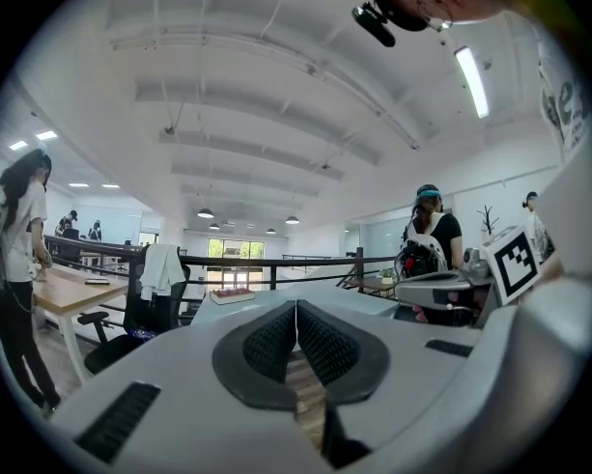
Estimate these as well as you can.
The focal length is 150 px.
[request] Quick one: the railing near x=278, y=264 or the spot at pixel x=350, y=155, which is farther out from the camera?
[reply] The spot at pixel x=350, y=155.
